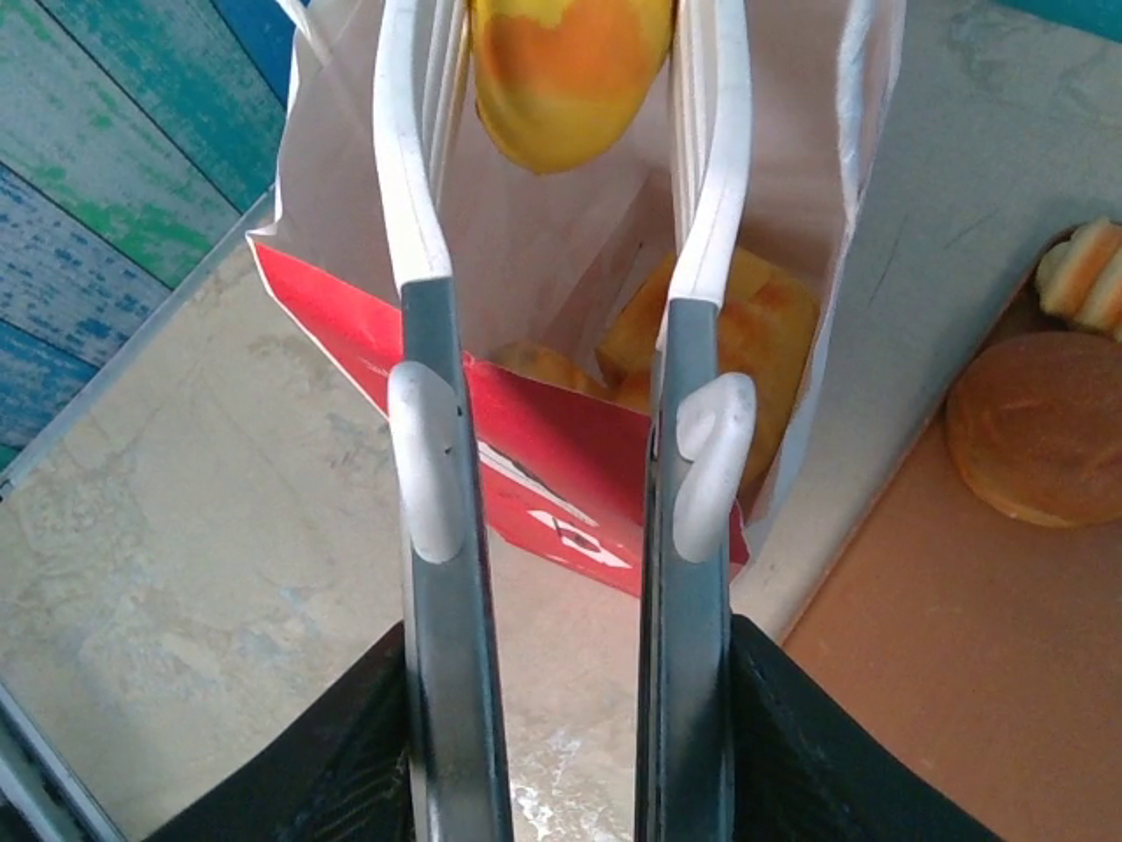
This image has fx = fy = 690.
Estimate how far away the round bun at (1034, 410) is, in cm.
32.5
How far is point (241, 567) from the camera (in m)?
0.40
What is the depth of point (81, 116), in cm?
41.7
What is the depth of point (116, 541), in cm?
41.7
